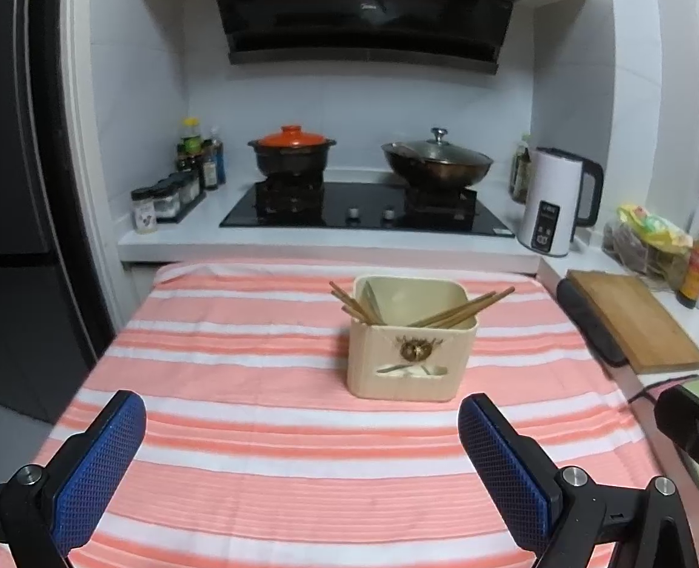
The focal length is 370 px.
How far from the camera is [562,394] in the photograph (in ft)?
1.606

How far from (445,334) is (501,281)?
1.387ft

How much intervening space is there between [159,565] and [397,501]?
26.0 centimetres

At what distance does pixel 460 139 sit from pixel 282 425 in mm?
1157

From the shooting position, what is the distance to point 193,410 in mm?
442

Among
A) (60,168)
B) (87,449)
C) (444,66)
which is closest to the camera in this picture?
(87,449)

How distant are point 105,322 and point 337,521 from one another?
0.791m

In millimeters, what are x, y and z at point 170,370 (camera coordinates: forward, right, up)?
(505, -265, -130)

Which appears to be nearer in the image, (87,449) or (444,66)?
(87,449)

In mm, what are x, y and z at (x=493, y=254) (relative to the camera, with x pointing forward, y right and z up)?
(803, 328, 67)

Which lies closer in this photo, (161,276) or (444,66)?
(161,276)

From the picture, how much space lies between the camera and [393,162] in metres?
0.971

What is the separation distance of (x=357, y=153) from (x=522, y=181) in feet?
1.961

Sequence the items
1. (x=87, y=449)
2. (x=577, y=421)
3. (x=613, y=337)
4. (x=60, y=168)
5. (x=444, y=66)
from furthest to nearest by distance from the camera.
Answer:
(x=444, y=66), (x=60, y=168), (x=613, y=337), (x=577, y=421), (x=87, y=449)

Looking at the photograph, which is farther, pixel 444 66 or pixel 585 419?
pixel 444 66

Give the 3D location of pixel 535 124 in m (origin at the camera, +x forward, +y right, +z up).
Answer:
(1.153, 0.692, 0.569)

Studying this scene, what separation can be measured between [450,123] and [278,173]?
657 millimetres

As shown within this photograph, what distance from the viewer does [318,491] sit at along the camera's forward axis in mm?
363

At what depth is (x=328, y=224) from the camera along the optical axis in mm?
894

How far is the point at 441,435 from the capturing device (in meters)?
0.440

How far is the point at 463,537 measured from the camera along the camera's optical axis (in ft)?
1.030

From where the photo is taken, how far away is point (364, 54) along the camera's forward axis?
1.039m

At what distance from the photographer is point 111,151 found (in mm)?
717
